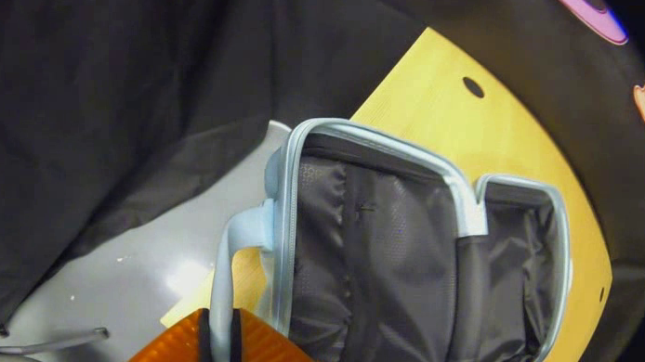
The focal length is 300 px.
The spot at pixel (403, 136) — depth?
Answer: It's 40.0cm away.
The wooden table @ (432, 108) — depth?
Answer: Its depth is about 45.3cm.
distance the wooden table @ (432, 108) and the suitcase lid @ (367, 265)
Answer: About 33.1cm apart.
Which one is deeper in the image, the suitcase lid @ (367, 265) or the spot at pixel (419, 178)?
Answer: Probably the spot at pixel (419, 178).
Of the spot at pixel (393, 162) and the spot at pixel (20, 273), which is a longer way from the camera?
Answer: Looks like the spot at pixel (20, 273).
What's the z-distance of the spot at pixel (358, 238) from the camera?
Answer: Close to 24.8cm.
